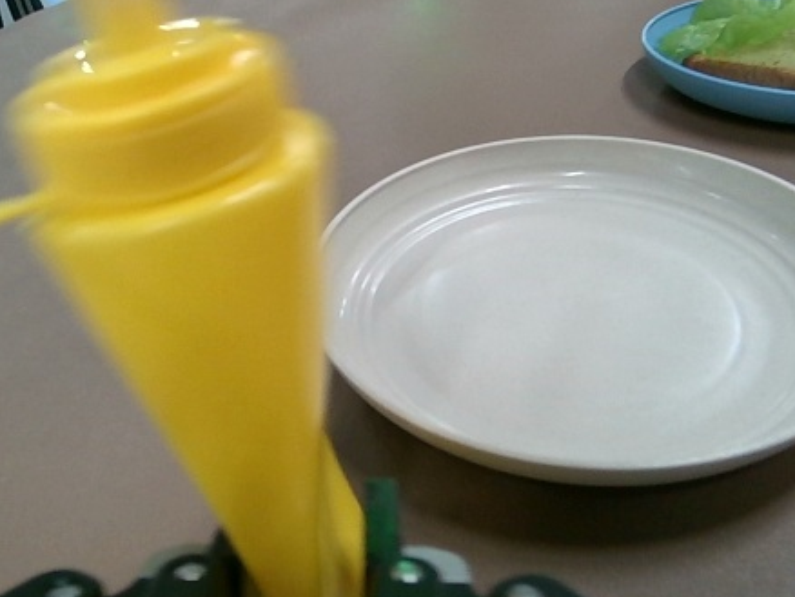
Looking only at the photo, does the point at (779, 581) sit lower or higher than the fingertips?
lower
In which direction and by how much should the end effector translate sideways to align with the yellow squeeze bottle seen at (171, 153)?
0.5 in left
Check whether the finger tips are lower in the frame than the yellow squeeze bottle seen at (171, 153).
yes
